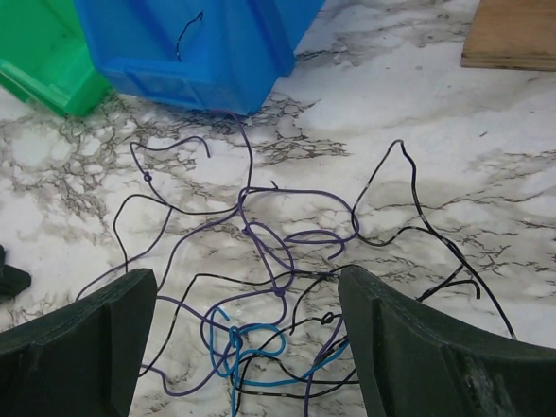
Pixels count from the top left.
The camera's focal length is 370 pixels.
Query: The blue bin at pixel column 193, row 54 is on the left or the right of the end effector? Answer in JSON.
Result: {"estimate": "left"}
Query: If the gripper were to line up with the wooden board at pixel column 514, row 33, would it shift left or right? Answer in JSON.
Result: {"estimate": "right"}
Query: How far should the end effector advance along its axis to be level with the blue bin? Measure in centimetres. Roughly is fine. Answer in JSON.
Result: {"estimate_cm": 28}
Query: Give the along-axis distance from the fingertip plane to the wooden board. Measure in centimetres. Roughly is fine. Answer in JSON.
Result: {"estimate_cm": 16}
